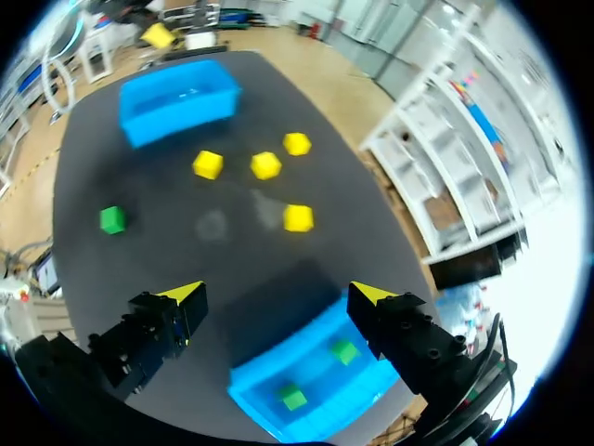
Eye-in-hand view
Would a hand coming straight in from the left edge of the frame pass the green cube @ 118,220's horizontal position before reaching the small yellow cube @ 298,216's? Yes.
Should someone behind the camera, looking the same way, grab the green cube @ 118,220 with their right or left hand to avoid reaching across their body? Left.
